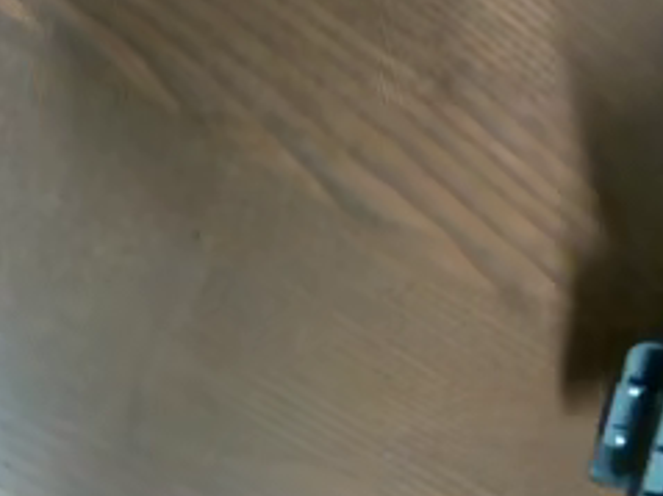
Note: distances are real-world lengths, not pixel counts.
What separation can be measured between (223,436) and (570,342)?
0.166 m

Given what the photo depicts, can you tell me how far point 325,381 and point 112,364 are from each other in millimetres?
91

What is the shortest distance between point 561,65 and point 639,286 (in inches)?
4.29

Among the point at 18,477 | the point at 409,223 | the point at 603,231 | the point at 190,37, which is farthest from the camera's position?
the point at 603,231

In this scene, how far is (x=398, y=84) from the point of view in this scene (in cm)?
39.6

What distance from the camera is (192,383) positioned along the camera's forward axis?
36.2cm

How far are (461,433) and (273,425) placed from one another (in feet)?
0.285

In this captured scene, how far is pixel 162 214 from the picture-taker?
1.174 ft

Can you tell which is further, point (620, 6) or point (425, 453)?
point (620, 6)

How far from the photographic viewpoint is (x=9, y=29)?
1.103 feet

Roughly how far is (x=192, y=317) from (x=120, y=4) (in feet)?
0.424

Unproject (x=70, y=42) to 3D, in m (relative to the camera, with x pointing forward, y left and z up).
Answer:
(0.345, 0.103, 0.081)

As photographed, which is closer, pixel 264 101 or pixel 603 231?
pixel 264 101

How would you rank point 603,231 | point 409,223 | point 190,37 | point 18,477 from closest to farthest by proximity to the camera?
point 18,477 → point 190,37 → point 409,223 → point 603,231

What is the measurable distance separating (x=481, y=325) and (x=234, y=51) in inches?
6.34

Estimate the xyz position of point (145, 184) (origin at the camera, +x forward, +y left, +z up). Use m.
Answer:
(0.356, 0.075, 0.026)

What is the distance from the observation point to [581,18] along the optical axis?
0.430 metres

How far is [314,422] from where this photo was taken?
38.1 cm

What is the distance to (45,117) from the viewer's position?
34.1cm

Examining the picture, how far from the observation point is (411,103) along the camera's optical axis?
0.398 m

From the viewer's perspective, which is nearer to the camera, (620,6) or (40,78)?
(40,78)

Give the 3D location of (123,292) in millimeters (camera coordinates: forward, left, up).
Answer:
(352, 84, -18)

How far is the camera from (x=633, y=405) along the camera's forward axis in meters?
0.356
